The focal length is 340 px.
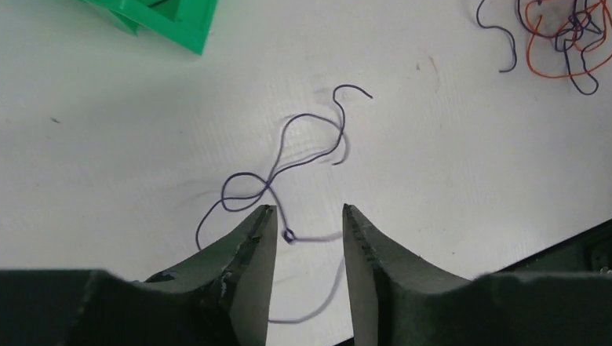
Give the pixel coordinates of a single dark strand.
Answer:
[269,184]

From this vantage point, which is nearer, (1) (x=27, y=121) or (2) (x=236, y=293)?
(2) (x=236, y=293)

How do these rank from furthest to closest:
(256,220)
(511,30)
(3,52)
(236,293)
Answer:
(511,30) → (3,52) → (256,220) → (236,293)

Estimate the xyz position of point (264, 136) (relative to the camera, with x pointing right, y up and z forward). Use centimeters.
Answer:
(-3.7, 3.2, 29.7)

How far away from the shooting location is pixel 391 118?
1.046 feet

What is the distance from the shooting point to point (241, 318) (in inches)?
3.13

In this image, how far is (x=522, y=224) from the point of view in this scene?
0.366m

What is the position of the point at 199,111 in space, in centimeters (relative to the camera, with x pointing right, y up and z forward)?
(-8.9, 5.1, 28.3)

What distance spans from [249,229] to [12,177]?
259 mm

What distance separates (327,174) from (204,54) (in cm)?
14.7

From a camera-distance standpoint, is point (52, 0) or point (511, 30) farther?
point (511, 30)

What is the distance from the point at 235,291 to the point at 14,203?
286mm

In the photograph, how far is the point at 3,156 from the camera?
0.258m

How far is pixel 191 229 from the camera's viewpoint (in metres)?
0.294

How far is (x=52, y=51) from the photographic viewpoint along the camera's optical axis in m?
0.254

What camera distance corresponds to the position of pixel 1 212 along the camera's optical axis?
0.263 metres

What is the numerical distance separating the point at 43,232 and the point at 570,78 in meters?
0.525

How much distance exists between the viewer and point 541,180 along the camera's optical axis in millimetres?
364
